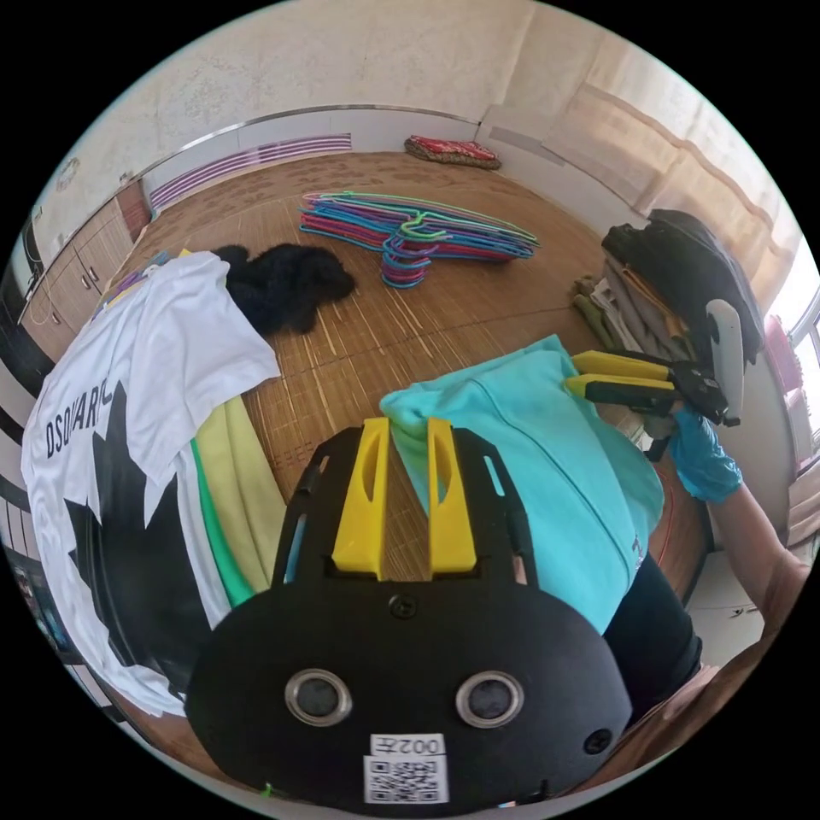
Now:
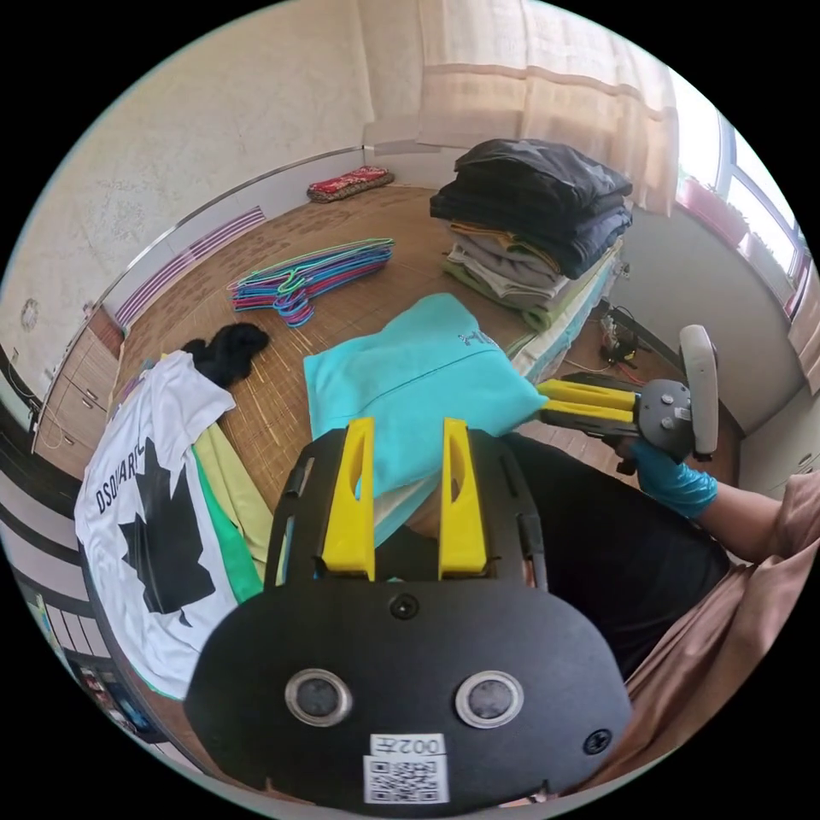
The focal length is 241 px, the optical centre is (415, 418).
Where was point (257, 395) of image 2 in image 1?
[321, 374]
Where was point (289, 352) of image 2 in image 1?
[384, 323]
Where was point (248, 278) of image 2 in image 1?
[338, 196]
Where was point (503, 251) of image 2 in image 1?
[663, 333]
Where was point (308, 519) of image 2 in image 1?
on the gripper
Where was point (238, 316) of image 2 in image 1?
[304, 238]
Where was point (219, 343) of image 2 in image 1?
[279, 266]
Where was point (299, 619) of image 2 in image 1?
on the gripper
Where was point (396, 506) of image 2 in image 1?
hidden
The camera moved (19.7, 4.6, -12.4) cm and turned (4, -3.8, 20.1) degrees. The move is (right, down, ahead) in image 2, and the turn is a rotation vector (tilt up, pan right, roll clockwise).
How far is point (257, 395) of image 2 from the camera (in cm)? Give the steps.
Match in image 1: (321, 374)
Lens distortion: too large to triangulate
Depth by eye ≈ 39.3 cm
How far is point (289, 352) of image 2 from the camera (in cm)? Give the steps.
Match in image 1: (384, 323)
Lens distortion: too large to triangulate
Depth by eye ≈ 44.1 cm
